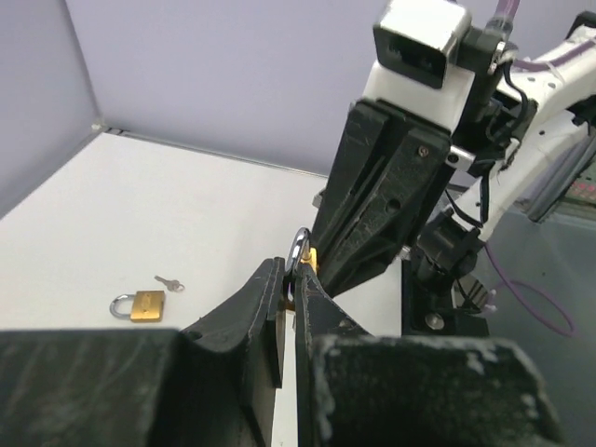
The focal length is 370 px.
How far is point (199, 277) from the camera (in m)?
0.586
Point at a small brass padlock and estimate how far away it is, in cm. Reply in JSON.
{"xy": [147, 302], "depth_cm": 52.7}
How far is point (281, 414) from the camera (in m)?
0.453
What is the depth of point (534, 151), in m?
0.460
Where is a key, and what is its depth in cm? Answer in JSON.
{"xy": [174, 286], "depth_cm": 56.9}
